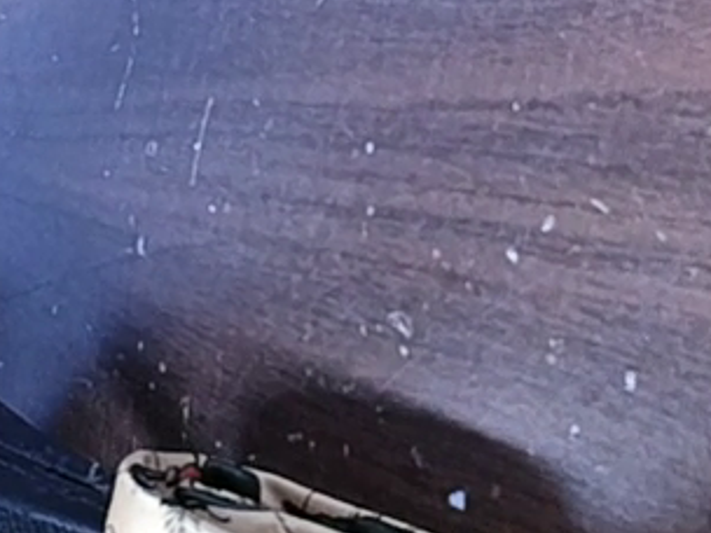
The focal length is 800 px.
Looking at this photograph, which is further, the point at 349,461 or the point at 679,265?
the point at 349,461

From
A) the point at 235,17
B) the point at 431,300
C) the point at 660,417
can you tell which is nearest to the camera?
the point at 660,417

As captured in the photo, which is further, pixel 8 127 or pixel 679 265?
pixel 8 127

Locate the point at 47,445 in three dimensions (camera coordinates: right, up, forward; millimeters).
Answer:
(-56, -33, 135)

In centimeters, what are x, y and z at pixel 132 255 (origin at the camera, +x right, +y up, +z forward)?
(-4.9, 0.2, 17.1)

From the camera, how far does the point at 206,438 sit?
0.481 ft

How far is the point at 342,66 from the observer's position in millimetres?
136

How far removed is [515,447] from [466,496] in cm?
1.1

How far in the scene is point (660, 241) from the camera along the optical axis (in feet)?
0.315

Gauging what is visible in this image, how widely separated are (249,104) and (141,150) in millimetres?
36

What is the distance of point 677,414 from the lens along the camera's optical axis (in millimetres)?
91

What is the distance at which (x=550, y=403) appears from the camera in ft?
0.338

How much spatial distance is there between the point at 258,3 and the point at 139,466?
94mm

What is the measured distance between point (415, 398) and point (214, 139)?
70mm

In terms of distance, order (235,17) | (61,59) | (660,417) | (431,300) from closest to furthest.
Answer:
(660,417) < (431,300) < (235,17) < (61,59)

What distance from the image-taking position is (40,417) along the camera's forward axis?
19.0cm

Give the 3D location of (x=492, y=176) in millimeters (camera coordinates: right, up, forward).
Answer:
(20, 13, 114)

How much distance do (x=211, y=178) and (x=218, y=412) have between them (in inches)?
1.81

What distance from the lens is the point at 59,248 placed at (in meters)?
0.192

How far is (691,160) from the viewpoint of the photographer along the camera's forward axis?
0.310 ft

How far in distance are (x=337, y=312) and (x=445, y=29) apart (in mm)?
49

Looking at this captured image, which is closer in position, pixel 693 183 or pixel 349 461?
pixel 693 183

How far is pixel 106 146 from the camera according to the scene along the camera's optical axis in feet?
0.604
